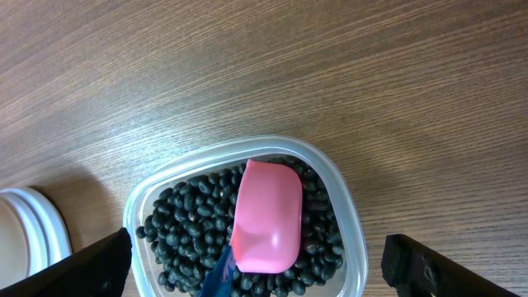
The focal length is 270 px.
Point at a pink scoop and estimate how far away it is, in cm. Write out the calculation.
Pixel: (266, 228)
Opposite edges: (261, 272), (276, 164)
Size in the image = √((276 − 261)² + (272 − 164)²) = 109 px
Physical size ≈ 6.6 cm
Depth = focal length × physical size / size in the image = 270 × 6.6 / 109 = 16.3 cm
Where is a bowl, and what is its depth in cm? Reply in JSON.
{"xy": [224, 155], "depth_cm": 17.2}
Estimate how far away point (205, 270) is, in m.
0.188
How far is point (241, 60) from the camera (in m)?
0.239
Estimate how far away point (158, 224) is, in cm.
19.7
